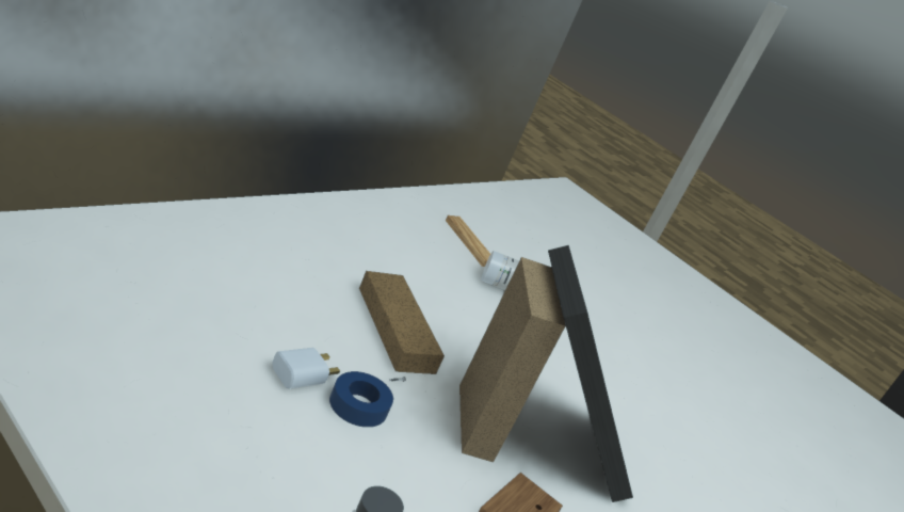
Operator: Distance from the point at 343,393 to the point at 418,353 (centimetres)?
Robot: 12
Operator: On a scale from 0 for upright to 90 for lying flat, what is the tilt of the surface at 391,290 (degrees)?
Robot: 90
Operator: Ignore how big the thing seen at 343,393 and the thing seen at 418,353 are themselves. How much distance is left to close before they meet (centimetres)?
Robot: 5
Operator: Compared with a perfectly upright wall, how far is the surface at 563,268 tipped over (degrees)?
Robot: 53
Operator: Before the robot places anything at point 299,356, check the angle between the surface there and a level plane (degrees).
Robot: 0
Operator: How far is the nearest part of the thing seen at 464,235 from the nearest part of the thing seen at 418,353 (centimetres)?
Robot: 19
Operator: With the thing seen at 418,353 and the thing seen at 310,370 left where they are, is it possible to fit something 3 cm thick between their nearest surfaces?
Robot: yes
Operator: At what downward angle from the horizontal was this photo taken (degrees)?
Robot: 26
